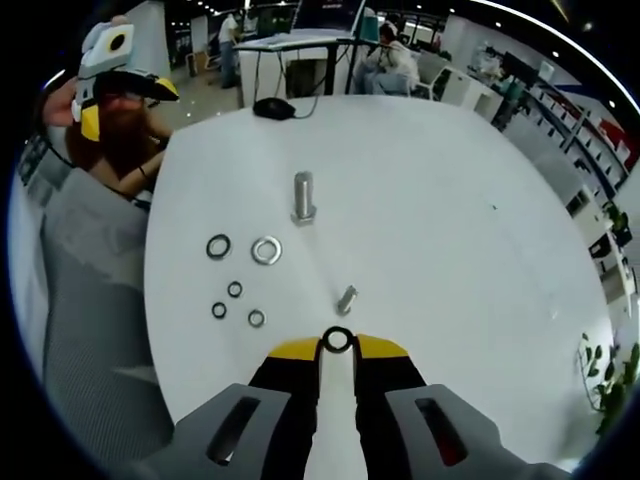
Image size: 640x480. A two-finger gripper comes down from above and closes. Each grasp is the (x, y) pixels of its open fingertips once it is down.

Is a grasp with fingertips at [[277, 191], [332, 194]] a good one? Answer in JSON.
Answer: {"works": true}

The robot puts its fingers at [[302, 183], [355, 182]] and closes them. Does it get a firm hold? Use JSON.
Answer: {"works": false, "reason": "slips"}

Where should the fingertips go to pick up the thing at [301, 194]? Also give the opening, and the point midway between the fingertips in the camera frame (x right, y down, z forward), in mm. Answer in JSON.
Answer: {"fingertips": [[285, 190], [322, 204]], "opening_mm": 47, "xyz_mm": [-27, -52, 234]}

